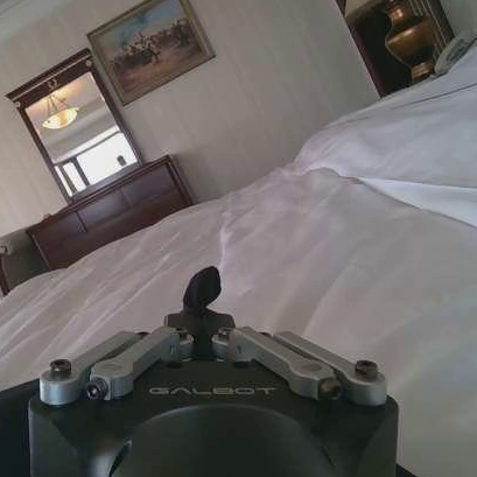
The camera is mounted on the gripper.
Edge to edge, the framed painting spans 77cm.
